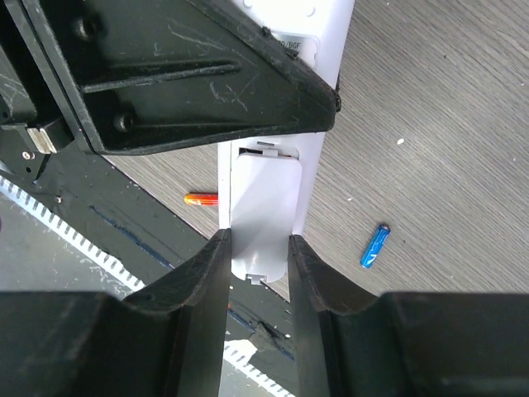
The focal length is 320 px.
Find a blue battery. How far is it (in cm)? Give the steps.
Location: (377, 241)
Edges: (363, 267), (386, 225)
Size in pixels = sqrt((386 - 363)**2 + (267 - 225)**2) = 48 px
Physical size ~ 4.3 cm
Depth = focal length * physical size / size in pixels = 320 * 4.3 / 48 = 28.7 cm
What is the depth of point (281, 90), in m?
0.10
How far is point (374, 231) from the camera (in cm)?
28.5
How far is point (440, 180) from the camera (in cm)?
25.4
